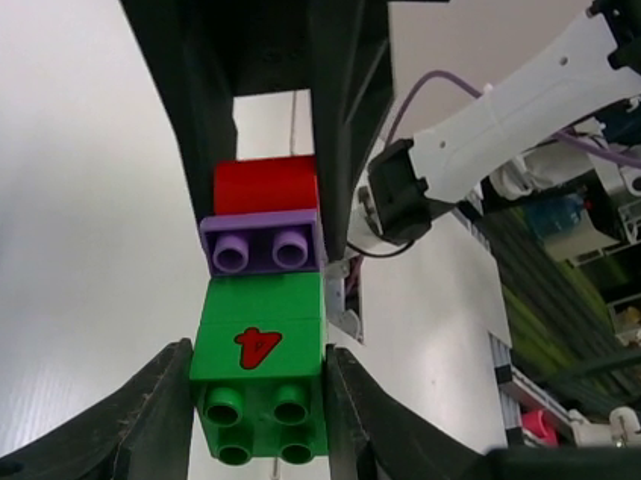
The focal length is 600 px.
Q: the green brick @ 261,377 further than 26 centimetres from cam
[1] No [2] Yes
A: 1
Q: Depth of the red brick @ 262,187 from the viewer?
[1] 17.3 centimetres [2] 12.1 centimetres
A: 1
Q: Which of the two, the purple brick @ 262,243 or pixel 94,323, is further from the camera?
[1] the purple brick @ 262,243 [2] pixel 94,323
A: 2
